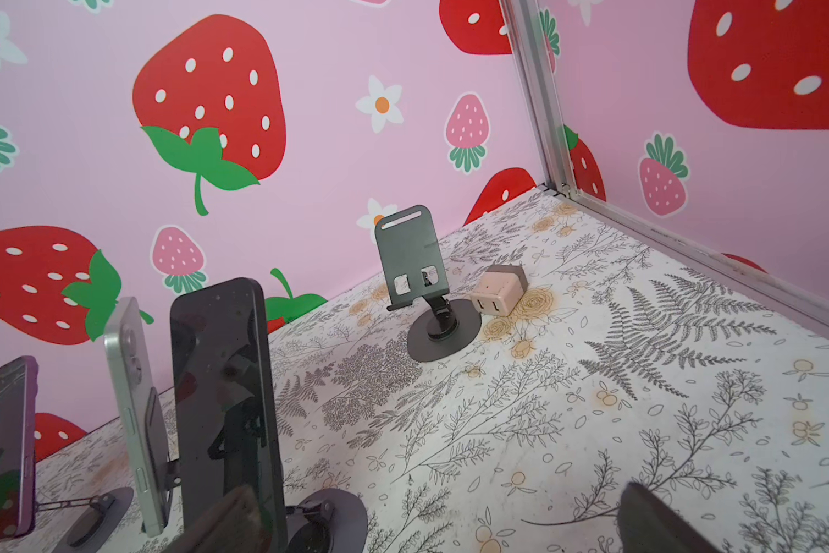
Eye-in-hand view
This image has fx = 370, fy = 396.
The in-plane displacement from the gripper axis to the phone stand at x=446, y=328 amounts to 12 millimetres to the right and 109 millimetres down.
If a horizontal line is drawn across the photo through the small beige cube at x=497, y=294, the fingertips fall below it.
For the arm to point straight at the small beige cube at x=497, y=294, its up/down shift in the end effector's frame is 68 millimetres down.
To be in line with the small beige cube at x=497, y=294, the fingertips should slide 59 millimetres to the right.
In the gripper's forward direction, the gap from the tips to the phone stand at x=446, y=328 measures 260 millimetres.
